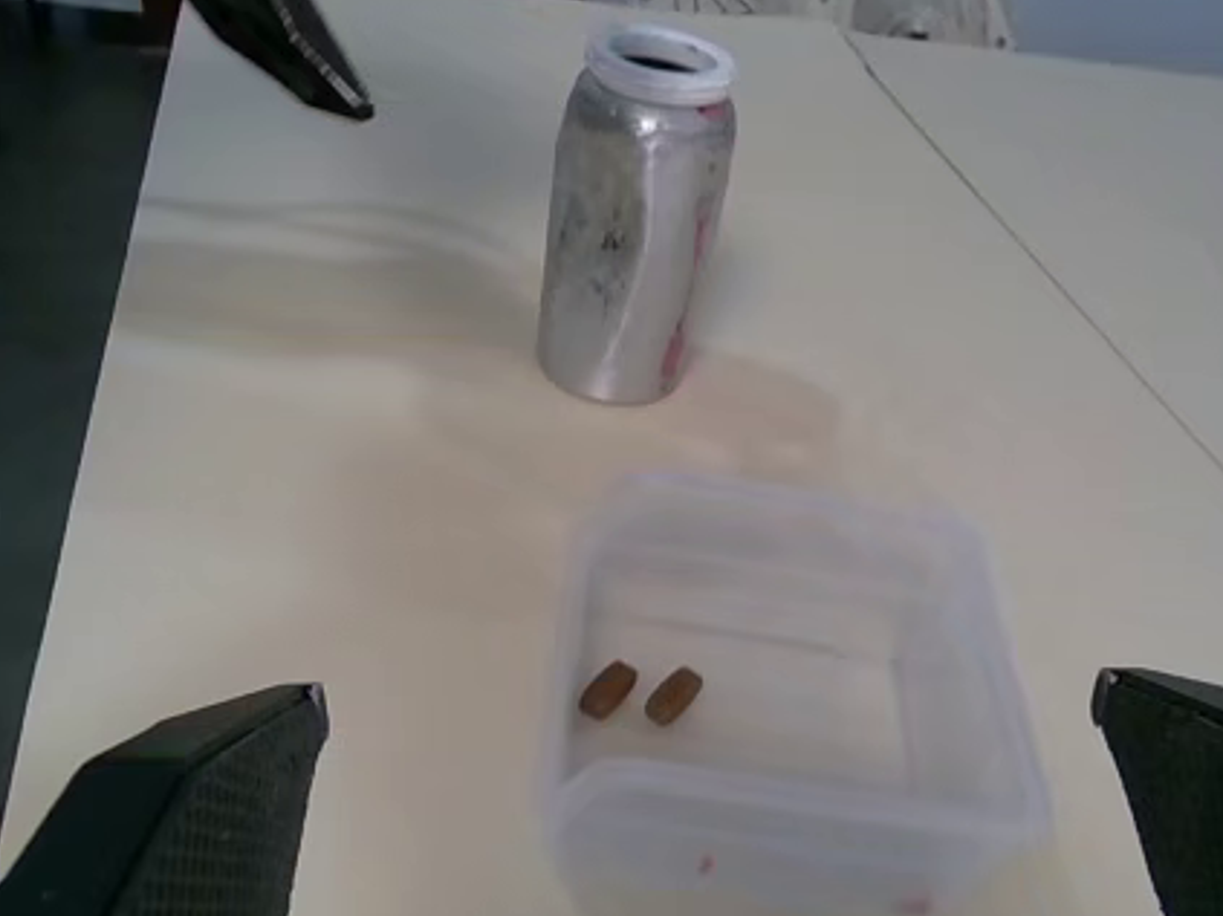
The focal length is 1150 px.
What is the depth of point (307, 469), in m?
0.360
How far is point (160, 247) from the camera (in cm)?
44.0
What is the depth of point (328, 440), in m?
0.372
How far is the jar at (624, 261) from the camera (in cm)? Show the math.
True span ≈ 12.7 cm
Endpoints: (601, 403), (664, 27)
Span in pixels = √((664 - 601)² + (403 - 27)²) = 381 px
Distance from the camera = focal length · true span / span in pixels = 1150 · 12.7 / 381 = 38.3 cm
